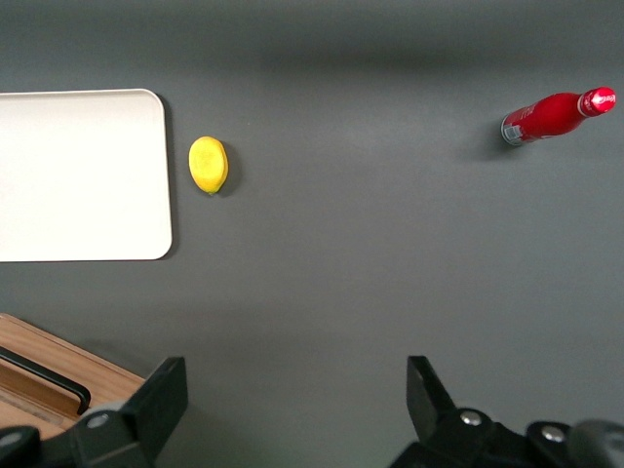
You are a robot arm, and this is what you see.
<question>Would the lemon get closer to the centre if the camera's view shifted left?</question>
<answer>yes</answer>
<question>Suppose the dark bar handle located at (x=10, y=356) is pushed on its left side, camera view. Does it slide toward the lemon?</question>
<answer>yes</answer>
<question>If you convert top-origin pixel y to y-up coordinates using y' = height - y, which has the smaller y', the lemon or the dark bar handle?</question>
<answer>the dark bar handle</answer>
<question>When handing tools across in bottom-to-top image order, which of the dark bar handle or the lemon passes over first?</question>
<answer>the dark bar handle</answer>
